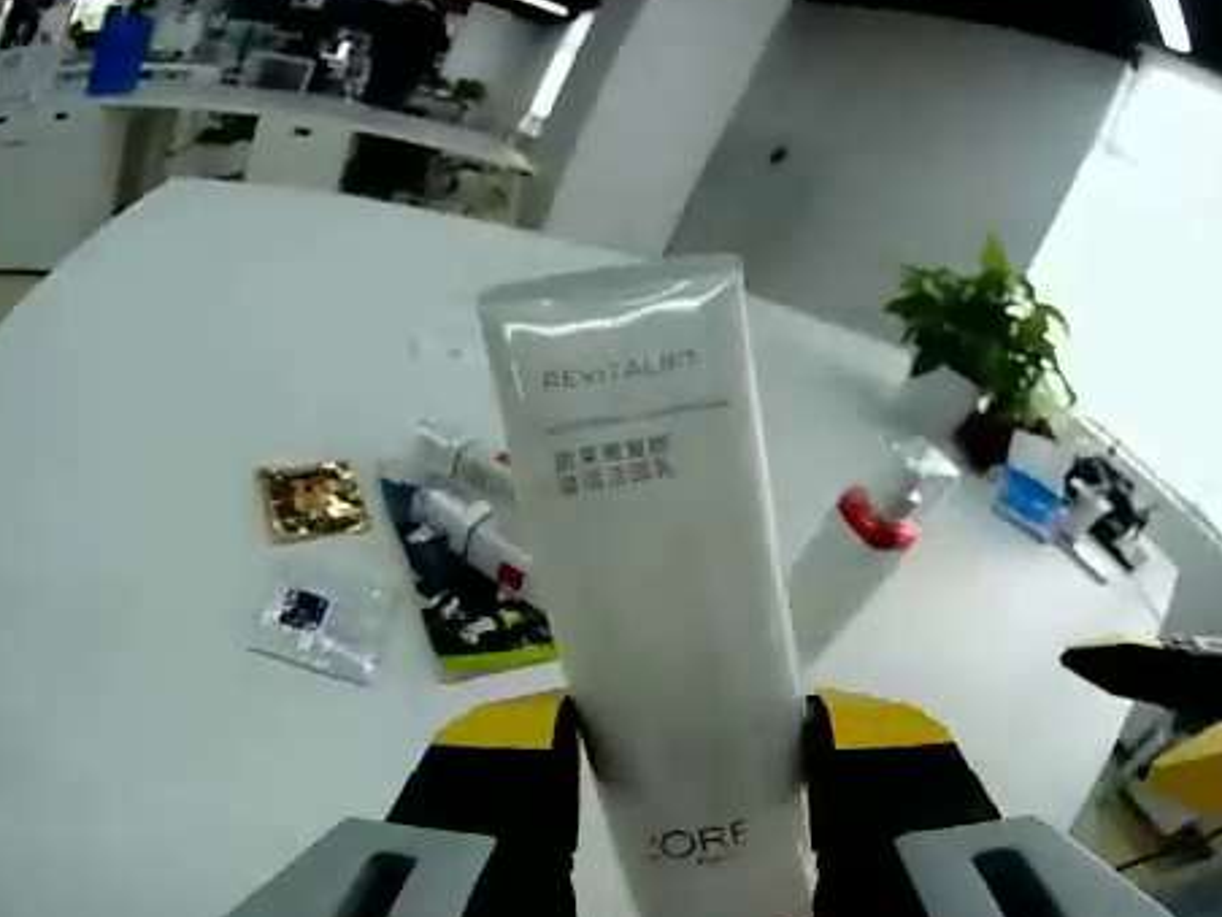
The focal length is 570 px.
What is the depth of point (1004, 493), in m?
0.773
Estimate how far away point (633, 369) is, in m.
0.093
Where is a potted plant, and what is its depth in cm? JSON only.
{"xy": [982, 334], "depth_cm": 85.2}
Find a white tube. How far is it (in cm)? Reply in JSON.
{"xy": [623, 366], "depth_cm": 9.3}
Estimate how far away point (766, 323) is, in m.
1.150
